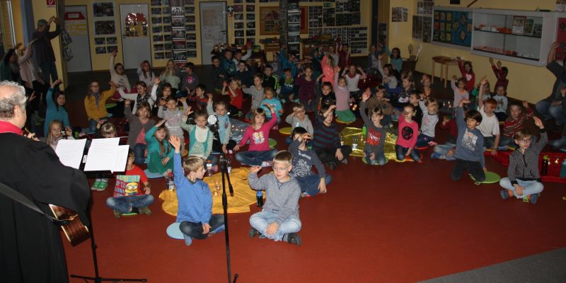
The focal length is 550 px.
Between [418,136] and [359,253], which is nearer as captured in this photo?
[359,253]

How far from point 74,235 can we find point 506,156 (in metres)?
6.82

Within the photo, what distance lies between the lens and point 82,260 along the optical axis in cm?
567

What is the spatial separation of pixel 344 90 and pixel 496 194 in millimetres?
4754

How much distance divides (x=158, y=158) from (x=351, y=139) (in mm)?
3650

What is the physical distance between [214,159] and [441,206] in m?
3.41

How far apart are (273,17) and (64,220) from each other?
16.8 m

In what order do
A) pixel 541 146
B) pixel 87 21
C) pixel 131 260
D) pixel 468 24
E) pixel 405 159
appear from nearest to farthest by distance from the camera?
pixel 131 260, pixel 541 146, pixel 405 159, pixel 468 24, pixel 87 21

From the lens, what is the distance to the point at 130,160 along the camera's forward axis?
6.65 meters

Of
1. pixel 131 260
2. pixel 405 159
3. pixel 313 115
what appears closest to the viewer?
pixel 131 260

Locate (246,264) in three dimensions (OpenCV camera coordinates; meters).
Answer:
(-0.37, 1.25, 5.51)

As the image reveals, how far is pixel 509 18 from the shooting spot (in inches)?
512

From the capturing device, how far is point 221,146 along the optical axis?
8.97 metres

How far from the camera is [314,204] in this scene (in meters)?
6.99

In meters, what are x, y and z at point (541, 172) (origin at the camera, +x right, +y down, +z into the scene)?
(3.75, 0.45, 7.89)

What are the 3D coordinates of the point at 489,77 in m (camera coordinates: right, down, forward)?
(5.28, -1.63, 13.90)

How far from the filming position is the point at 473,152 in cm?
777

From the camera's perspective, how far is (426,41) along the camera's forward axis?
16.5 metres

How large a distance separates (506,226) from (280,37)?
1253cm

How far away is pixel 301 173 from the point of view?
725 cm

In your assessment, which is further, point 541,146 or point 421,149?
point 421,149

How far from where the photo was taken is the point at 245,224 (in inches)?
252

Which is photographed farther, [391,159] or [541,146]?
[391,159]
